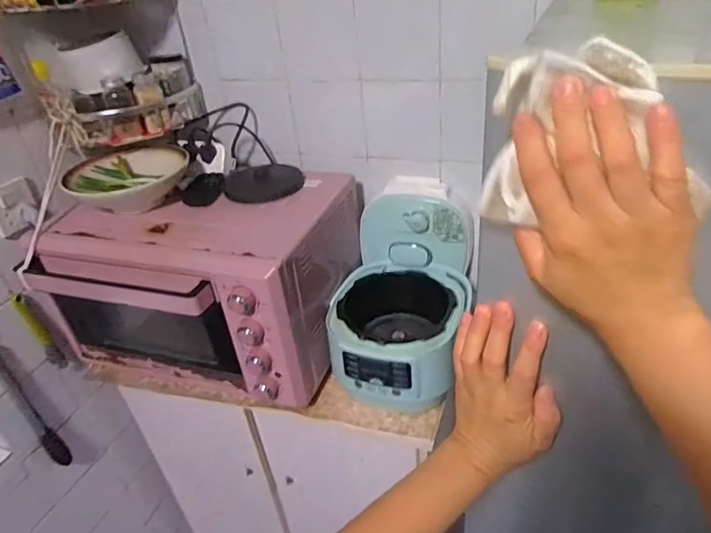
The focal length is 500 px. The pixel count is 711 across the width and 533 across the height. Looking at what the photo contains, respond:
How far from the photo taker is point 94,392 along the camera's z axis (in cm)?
112.5

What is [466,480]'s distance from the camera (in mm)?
414

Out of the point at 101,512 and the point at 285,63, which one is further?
the point at 101,512

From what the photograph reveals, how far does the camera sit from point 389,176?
1009mm

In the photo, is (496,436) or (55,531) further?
(55,531)

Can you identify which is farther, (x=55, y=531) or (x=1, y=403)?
(x=55, y=531)

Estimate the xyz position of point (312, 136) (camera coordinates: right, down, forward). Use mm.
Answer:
(-86, -263, 1021)

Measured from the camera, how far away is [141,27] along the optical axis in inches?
37.43

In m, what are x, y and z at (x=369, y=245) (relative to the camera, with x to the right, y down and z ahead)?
(0.030, -0.043, 1.031)

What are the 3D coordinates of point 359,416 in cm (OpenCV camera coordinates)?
(0.9, 27.3, 91.4)

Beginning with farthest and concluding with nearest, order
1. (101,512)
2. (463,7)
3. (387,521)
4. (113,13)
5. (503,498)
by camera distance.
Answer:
(101,512)
(503,498)
(113,13)
(463,7)
(387,521)

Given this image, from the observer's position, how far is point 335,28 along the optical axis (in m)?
0.897

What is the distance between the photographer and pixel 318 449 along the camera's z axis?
1.084 metres

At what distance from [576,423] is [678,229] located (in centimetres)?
86.1

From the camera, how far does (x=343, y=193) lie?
3.115 feet

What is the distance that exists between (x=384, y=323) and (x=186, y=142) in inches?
21.08

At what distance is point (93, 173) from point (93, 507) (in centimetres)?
78.3

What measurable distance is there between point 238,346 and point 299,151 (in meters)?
0.426

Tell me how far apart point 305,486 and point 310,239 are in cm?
59.5

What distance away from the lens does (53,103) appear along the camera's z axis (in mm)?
922

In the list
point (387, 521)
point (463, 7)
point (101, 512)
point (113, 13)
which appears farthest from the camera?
point (101, 512)

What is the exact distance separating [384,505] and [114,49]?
0.926 metres

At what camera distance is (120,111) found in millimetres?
946
